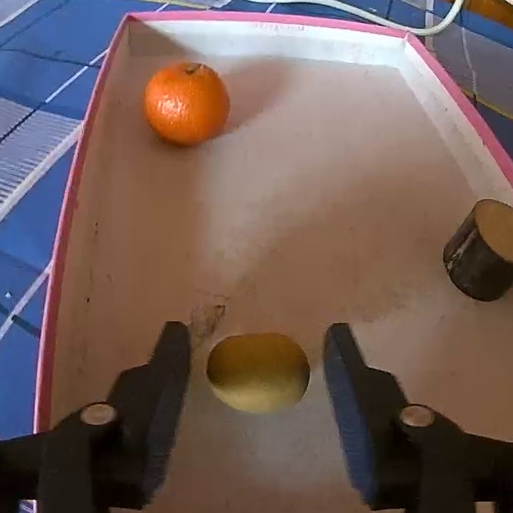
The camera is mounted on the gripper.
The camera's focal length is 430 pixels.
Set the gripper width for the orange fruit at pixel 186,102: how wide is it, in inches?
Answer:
1.5
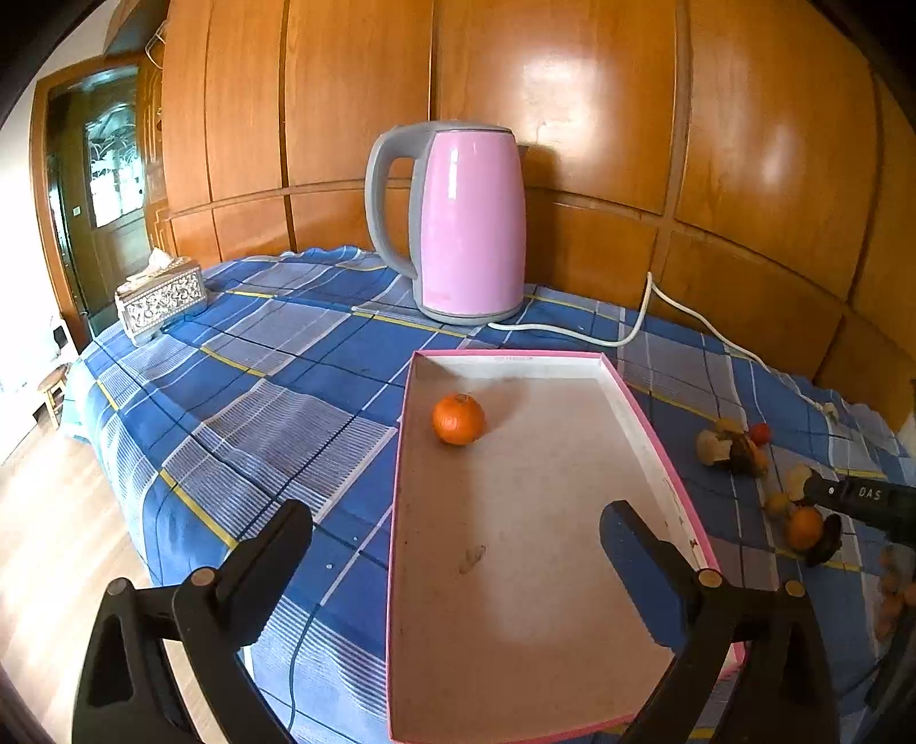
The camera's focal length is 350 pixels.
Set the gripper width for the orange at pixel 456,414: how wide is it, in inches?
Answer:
1.5
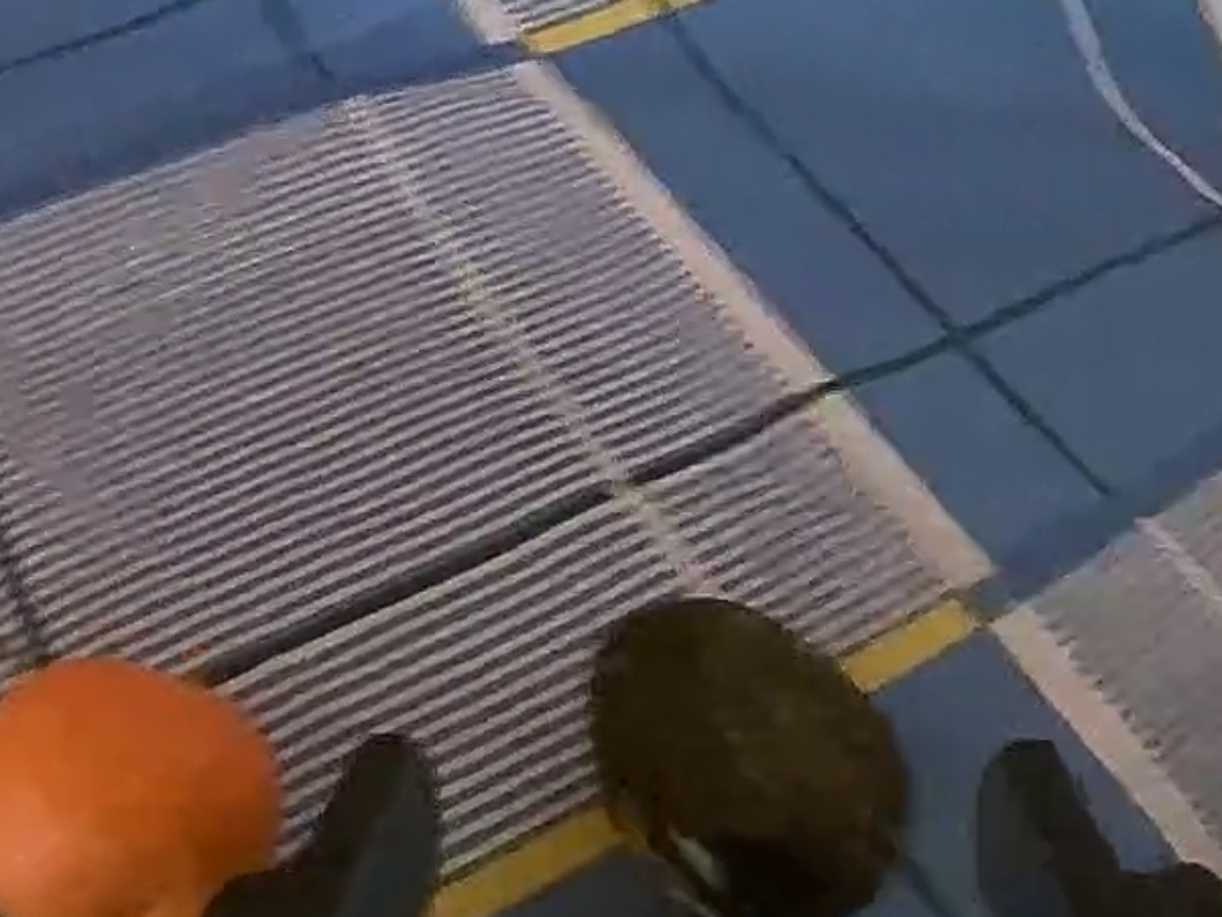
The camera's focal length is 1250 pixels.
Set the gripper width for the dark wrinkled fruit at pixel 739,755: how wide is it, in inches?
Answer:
1.3
